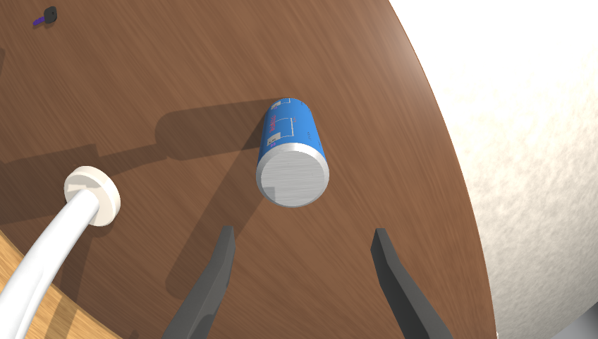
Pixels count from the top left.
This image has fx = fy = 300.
Estimate how far from the lens the key at (47, 16) is.
24.2 centimeters

From where this photo was taken, how far away is the can at (290, 156)?
20.4 centimeters

Which of these two is further from the camera: point (346, 276), point (399, 65)?
point (346, 276)

Compute the depth of point (349, 99) in camera coordinates.
32.4 centimeters

Quick check: how far is the key at (47, 16) from the can at (290, 156)?
34.9 centimeters

Is point (168, 114) more distant from the camera than 70 centimeters?
no

